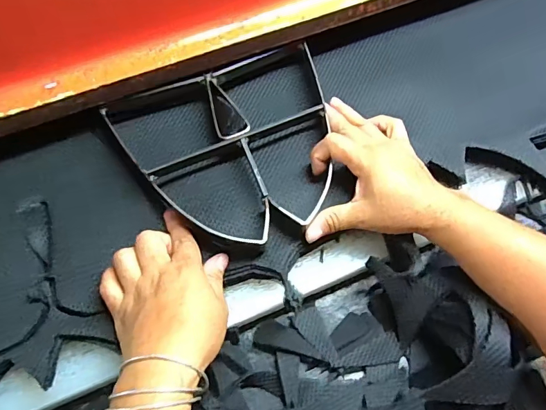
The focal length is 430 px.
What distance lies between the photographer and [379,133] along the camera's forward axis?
16.45 inches

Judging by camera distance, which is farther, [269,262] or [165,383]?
[269,262]

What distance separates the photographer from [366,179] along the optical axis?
374 mm

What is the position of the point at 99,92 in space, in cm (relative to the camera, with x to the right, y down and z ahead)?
(-15.6, -10.1, 39.3)

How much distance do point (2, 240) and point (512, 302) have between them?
0.445m

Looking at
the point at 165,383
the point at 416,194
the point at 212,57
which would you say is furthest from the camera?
the point at 212,57

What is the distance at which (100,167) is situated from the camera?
1.380ft

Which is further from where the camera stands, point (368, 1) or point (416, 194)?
point (368, 1)

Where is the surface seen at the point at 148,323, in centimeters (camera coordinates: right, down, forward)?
(-9.2, 8.8, 32.0)

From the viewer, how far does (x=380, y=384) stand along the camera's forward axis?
0.388 m

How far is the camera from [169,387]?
287 mm

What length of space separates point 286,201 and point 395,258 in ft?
0.394

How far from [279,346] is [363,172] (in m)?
0.180

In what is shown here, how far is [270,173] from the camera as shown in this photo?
0.424 m

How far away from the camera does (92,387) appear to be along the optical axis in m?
0.382

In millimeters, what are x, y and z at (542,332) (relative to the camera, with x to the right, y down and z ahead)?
(212, 101, 328)

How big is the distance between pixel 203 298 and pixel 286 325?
0.118 m

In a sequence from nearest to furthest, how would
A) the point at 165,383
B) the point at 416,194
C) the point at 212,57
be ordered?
the point at 165,383, the point at 416,194, the point at 212,57

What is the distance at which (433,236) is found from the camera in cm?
36.4

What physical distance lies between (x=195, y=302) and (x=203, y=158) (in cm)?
14.9

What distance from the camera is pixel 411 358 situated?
40.7cm

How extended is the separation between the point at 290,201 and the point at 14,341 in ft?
0.872

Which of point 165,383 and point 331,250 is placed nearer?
point 165,383
